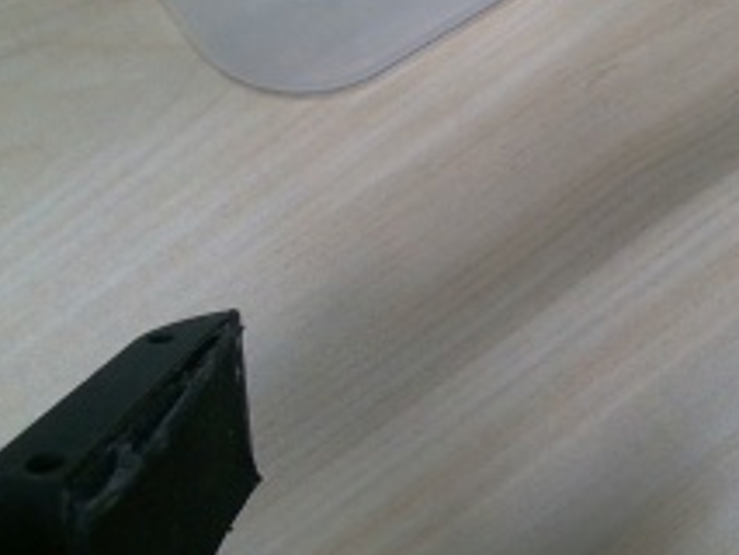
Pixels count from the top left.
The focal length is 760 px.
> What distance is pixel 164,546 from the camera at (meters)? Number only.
0.077
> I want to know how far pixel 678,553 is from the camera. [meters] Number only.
0.125
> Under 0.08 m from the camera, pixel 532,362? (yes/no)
No
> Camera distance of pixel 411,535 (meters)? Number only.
0.134
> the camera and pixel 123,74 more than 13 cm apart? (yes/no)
Yes
